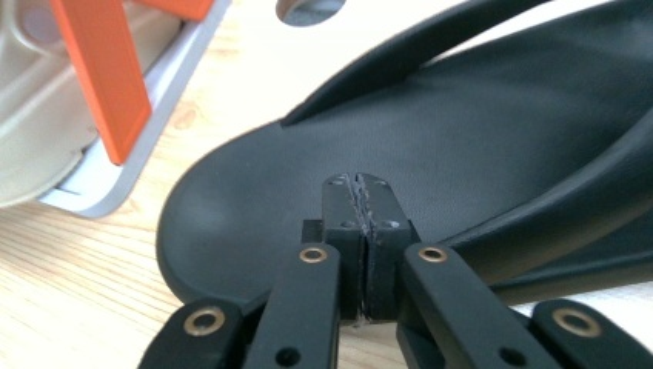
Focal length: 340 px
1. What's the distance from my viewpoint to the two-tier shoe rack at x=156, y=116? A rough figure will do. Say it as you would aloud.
Twenty centimetres.
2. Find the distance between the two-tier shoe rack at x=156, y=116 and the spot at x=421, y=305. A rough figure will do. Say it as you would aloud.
Nineteen centimetres.
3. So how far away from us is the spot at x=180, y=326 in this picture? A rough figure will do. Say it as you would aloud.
Six centimetres.
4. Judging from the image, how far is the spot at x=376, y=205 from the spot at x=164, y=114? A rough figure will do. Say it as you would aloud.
Seventeen centimetres.
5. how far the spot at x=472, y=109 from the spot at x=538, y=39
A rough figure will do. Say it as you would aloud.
Five centimetres.
